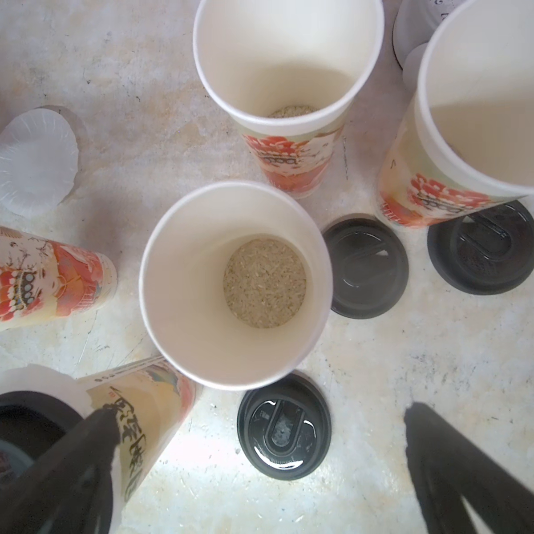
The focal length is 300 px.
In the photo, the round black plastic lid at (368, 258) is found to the right of the gripper.
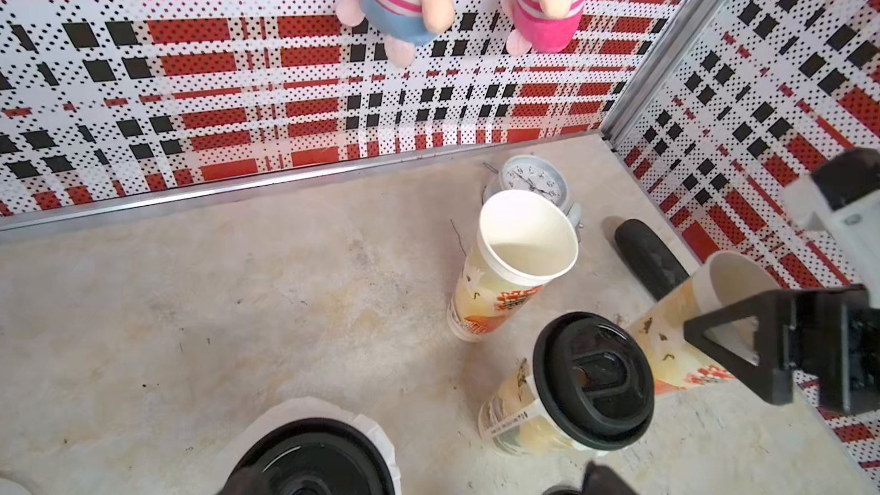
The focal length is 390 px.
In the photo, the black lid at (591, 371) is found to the right of the gripper.
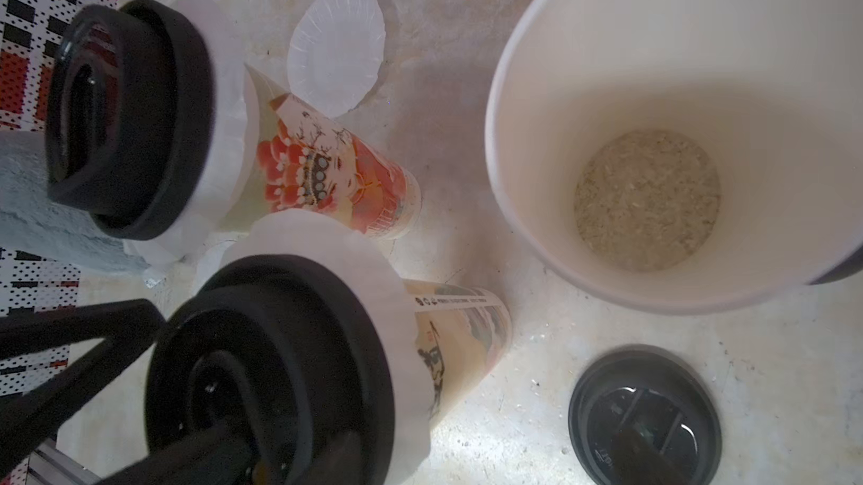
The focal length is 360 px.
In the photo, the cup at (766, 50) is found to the right of the gripper.
